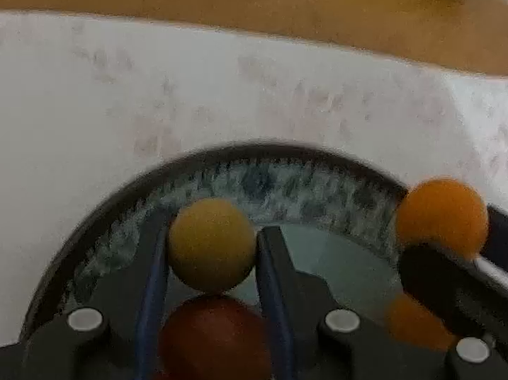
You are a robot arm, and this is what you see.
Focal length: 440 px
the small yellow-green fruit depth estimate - 108 mm
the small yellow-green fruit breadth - 23 mm
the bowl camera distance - 163 mm
